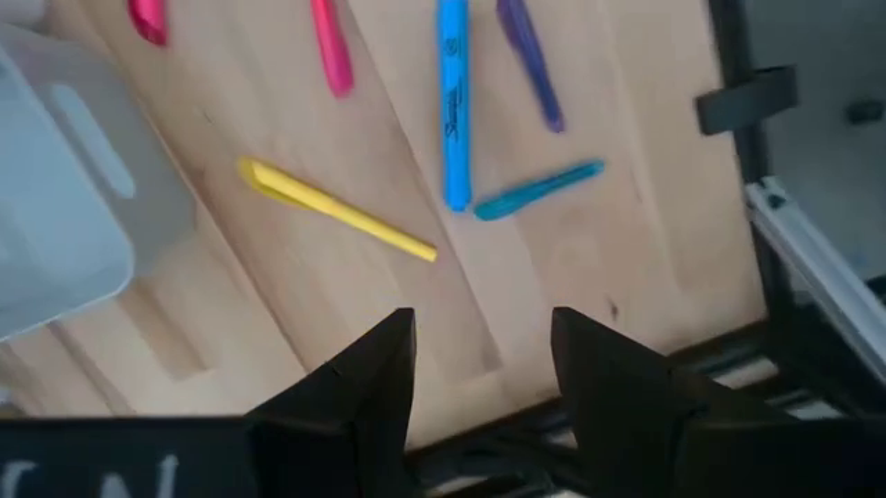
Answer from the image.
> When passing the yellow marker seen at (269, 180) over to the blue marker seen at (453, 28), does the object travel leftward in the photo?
No.
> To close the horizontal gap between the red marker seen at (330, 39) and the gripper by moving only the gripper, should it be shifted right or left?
Left.
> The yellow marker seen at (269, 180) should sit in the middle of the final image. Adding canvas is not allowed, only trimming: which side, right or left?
Right.
